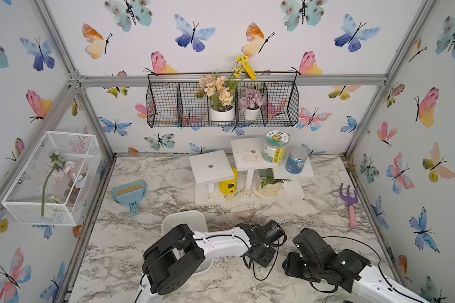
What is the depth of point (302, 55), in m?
0.911
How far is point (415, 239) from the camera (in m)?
0.848
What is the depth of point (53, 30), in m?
0.807
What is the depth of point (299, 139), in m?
1.164
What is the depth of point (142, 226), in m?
0.990
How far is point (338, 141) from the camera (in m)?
1.182
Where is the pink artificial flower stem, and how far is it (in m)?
(59, 166), 0.769 m
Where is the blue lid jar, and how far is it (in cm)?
(295, 163), 90.8 cm
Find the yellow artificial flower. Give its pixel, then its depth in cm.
(243, 60), 82.8 cm
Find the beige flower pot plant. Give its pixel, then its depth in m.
(219, 91), 0.818 m
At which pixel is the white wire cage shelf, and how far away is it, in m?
(56, 180), 0.760 m
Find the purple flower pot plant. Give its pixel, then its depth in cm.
(251, 100), 91.2 cm
